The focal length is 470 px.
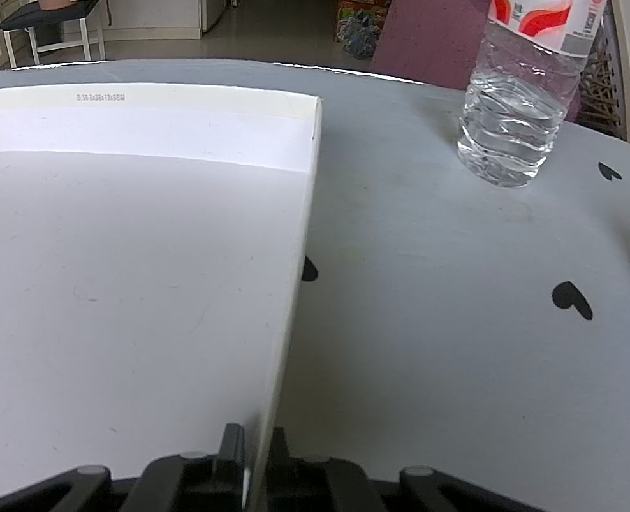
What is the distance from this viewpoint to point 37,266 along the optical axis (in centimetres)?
20.4

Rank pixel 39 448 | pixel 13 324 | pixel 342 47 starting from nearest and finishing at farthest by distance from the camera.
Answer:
pixel 39 448
pixel 13 324
pixel 342 47

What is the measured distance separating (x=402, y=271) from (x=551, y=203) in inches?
5.64

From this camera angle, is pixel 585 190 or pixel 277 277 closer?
pixel 277 277

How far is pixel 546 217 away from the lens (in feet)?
0.923

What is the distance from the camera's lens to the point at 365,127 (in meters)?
0.328

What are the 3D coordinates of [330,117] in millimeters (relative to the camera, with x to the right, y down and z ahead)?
(13, -100, 333)

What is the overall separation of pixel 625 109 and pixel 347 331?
1.697 ft

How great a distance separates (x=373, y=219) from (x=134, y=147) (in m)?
0.149

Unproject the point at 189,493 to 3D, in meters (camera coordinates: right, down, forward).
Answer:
(-0.023, 0.045, 0.079)

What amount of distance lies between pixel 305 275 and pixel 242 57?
225.3cm

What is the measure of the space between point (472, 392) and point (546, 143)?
0.180m

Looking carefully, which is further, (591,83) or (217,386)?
(591,83)

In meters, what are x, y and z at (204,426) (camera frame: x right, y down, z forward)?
(-0.039, 0.061, 0.159)

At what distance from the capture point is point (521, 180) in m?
0.293

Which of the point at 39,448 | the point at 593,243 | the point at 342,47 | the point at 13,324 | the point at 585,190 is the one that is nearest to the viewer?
the point at 39,448

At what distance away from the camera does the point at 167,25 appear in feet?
7.600

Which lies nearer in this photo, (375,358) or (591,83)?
(375,358)

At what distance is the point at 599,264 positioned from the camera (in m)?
0.256

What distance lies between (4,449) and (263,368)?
0.351 ft

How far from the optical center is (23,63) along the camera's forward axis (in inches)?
74.01

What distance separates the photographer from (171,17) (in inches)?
90.06

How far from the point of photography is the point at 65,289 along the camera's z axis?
196 millimetres
